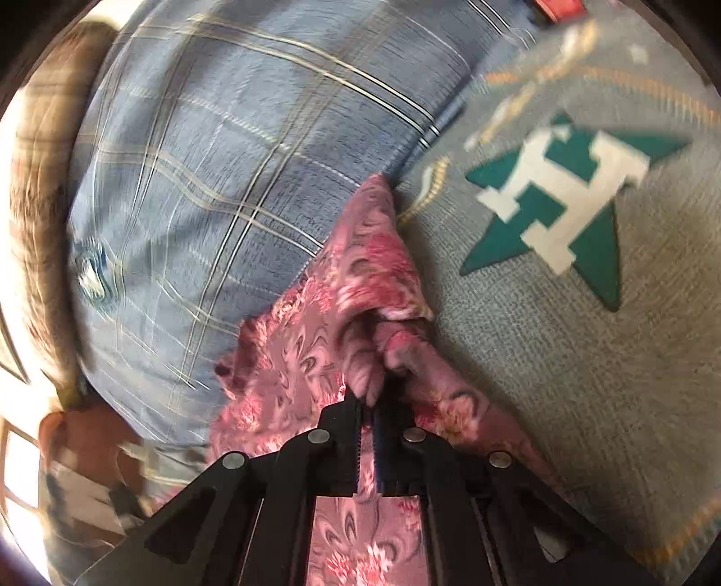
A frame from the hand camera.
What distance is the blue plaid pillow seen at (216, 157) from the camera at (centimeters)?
20.4 cm
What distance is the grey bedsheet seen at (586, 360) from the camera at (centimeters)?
6.0 cm
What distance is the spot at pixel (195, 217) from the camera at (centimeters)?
23.7 cm
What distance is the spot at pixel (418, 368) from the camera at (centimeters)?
9.6 cm
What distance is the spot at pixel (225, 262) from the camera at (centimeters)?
26.7 cm
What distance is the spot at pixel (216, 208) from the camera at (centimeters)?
23.2 cm
